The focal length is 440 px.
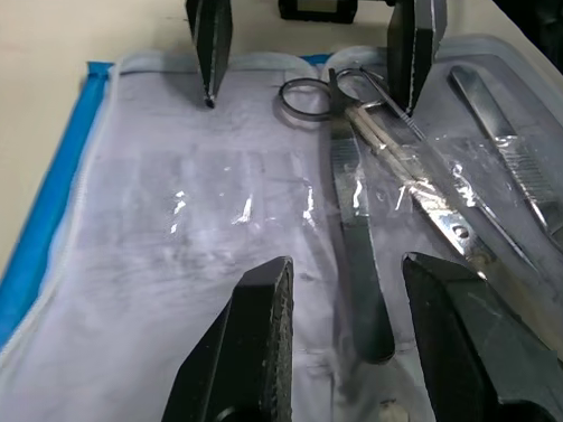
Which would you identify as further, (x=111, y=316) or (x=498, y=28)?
(x=498, y=28)

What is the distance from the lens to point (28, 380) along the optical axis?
10.3cm

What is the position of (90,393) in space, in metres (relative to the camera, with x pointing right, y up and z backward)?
(-0.044, -0.042, -0.101)

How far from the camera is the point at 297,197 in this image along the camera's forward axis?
0.462 feet

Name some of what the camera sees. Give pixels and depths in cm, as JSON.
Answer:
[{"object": "dark instrument handle", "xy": [356, 282], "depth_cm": 11.6}]

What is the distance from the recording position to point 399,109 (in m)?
0.161

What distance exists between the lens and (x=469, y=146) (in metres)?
0.153

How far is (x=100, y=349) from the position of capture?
0.109m

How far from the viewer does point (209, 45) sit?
15.8 centimetres

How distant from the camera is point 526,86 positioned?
6.91 inches

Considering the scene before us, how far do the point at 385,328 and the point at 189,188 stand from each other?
0.255 ft

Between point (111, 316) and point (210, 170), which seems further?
point (210, 170)

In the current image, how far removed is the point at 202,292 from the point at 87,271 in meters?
0.033

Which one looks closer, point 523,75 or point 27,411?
point 27,411

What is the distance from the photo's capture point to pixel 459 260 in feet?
0.401

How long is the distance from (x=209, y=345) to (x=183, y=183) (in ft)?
0.288

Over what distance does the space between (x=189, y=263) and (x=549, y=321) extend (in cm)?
9.7

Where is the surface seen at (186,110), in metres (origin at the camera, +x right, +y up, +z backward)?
(-0.037, 0.039, -0.174)
